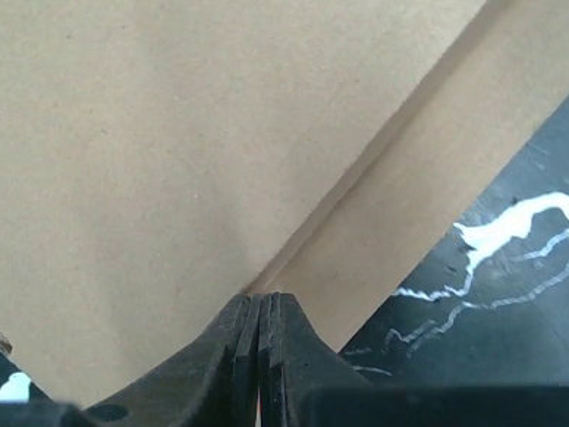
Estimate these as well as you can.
### Which of the spot at <272, 163> and the spot at <147, 417> is at the front, depth-wise?
spot at <147, 417>

### Which of the spot at <226, 19> and the spot at <418, 327> is at the front, depth-wise?
spot at <226, 19>

### Which of the spot at <512, 266> and the spot at <258, 3> is at the front, depth-wise?
spot at <258, 3>

